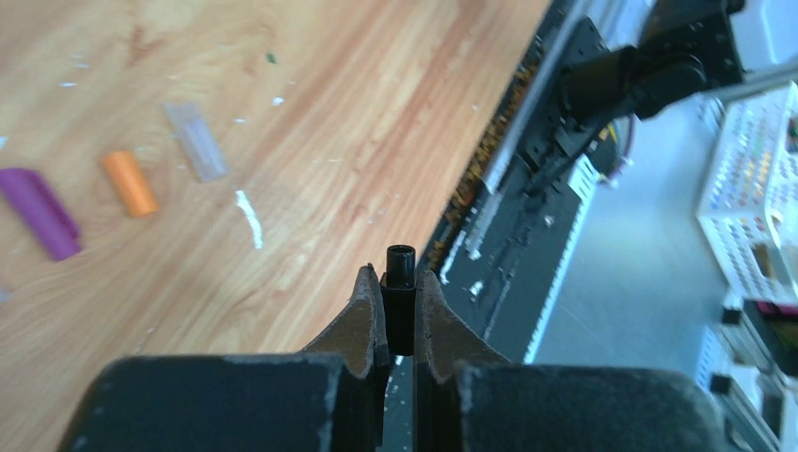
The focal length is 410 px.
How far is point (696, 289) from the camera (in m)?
0.572
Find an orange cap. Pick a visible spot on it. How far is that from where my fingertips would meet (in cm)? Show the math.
Where the fingertips would meet: pixel (402, 277), depth ≈ 14.9 cm
Orange cap: pixel (129, 183), depth ≈ 18.6 cm
Ahead = object depth - fingertip depth = 18.6 - 14.9 = 3.7 cm
Right of the fingertips ≈ -12.6 cm
Down from the fingertips ≈ -3.9 cm
Total distance = √(ahead² + right² + down²) = √(3.7² + (-12.6)² + (-3.9)²) = 13.7 cm
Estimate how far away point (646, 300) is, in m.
0.485
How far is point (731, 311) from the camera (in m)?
0.612
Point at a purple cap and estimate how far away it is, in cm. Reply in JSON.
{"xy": [39, 213], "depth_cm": 16.7}
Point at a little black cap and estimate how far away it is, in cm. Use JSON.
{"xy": [401, 262], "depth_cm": 12.4}
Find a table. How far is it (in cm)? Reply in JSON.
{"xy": [282, 113], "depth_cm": 24.0}
